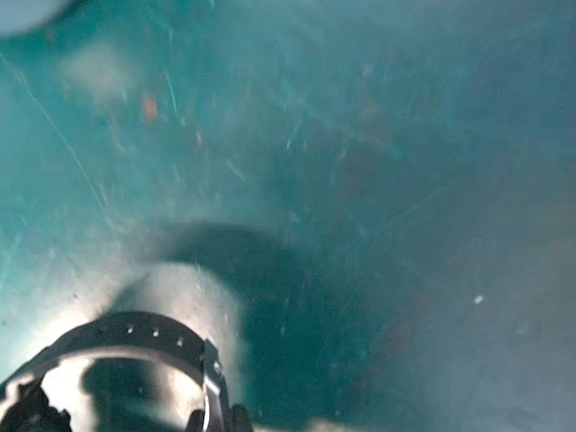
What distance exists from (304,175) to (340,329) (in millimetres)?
47

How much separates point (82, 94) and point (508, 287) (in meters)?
0.146

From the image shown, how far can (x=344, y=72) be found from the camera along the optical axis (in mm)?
116

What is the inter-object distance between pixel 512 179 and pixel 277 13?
0.271 feet

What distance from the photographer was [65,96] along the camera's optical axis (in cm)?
11.1

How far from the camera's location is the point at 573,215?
11.9cm

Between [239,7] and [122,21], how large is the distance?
0.039 metres

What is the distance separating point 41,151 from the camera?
0.110 m

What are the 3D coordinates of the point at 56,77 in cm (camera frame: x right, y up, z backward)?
(-8.1, 4.6, -11.0)

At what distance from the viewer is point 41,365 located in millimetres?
75

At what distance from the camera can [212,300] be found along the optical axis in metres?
0.114

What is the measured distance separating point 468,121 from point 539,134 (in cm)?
1.9

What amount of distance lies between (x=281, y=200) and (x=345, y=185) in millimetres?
20

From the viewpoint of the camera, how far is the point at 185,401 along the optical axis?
0.114 metres

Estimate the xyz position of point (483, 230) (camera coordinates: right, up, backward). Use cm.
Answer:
(5.5, -0.5, -11.8)

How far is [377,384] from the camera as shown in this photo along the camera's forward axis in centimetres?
11.7

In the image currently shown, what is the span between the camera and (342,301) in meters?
0.116

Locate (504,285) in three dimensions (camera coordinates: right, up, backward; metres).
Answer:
(0.061, -0.020, -0.119)
